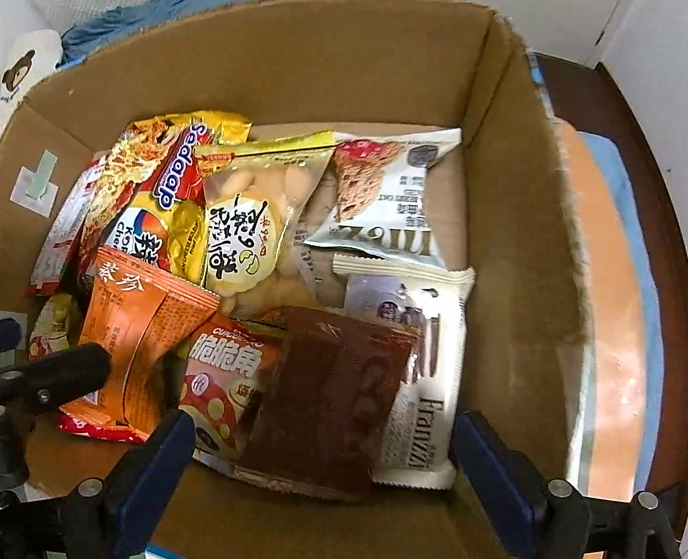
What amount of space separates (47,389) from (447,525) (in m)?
0.17

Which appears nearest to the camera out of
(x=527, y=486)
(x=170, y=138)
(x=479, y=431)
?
(x=527, y=486)

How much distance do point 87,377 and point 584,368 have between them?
16.4 cm

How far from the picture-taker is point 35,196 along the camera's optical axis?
0.19m

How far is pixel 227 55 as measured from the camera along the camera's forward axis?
16.6cm

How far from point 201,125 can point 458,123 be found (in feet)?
0.55

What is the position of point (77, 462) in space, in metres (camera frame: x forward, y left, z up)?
(0.126, 0.139, -0.092)

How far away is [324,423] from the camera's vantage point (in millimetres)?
140

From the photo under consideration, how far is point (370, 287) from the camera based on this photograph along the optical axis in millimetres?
170

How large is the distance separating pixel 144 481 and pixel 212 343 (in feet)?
0.35

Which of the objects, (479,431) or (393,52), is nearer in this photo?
(479,431)

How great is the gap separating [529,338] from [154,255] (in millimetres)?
193

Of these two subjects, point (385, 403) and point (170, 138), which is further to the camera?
point (170, 138)

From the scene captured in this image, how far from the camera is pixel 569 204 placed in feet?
0.32

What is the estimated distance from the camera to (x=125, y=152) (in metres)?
0.20

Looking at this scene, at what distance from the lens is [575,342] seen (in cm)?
9.1

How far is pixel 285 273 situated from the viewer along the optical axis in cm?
18.3

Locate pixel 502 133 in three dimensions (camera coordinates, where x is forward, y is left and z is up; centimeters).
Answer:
(14.9, -7.6, 7.2)

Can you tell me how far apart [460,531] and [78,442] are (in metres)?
0.21

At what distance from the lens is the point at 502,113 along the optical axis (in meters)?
0.15

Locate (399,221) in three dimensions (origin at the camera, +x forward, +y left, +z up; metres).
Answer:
(0.171, -0.028, 0.029)

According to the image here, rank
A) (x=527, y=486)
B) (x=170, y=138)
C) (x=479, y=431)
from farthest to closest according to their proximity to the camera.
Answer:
(x=170, y=138) → (x=479, y=431) → (x=527, y=486)

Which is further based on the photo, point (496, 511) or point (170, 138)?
point (170, 138)
